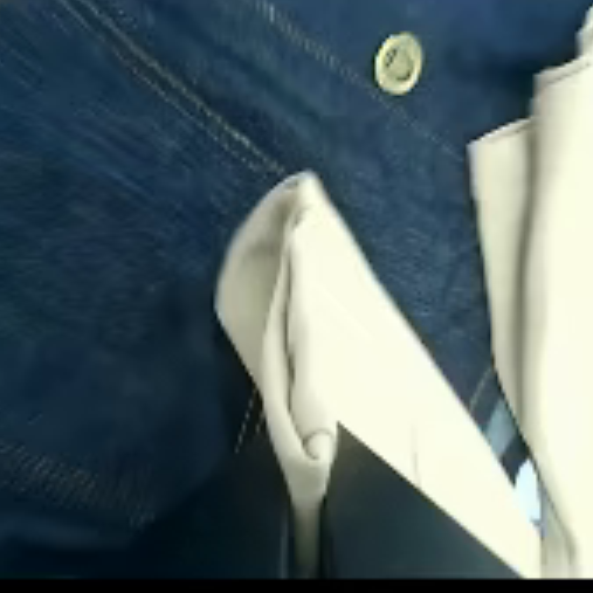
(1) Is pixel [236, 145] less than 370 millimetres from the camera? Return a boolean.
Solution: True
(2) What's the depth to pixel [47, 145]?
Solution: It's roughly 24.5 centimetres from the lens.
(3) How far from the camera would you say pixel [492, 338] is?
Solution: It's 35.5 centimetres away.
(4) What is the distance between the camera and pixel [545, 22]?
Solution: 35.9 centimetres or so.
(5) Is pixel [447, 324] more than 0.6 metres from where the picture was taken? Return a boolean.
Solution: False
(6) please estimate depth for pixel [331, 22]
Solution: Estimated at 29.7 centimetres.
